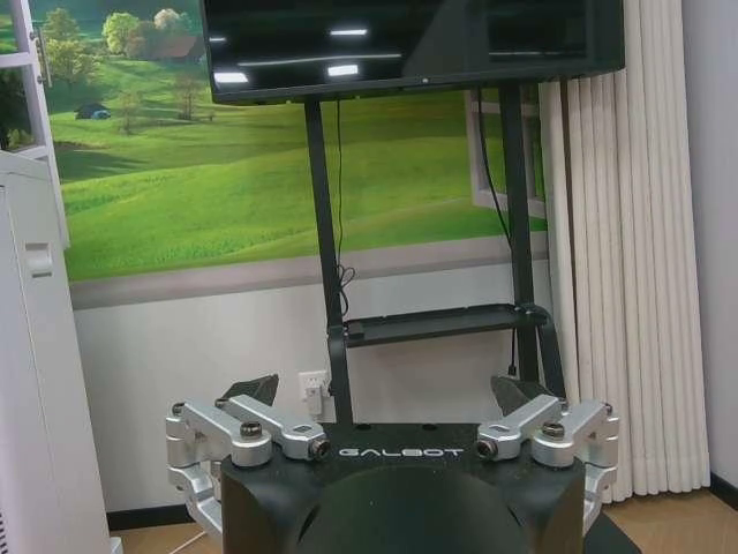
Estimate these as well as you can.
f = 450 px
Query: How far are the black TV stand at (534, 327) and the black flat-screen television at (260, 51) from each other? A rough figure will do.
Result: 97cm
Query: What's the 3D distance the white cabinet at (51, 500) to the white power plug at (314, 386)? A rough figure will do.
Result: 66cm
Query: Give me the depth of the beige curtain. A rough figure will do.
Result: 119cm
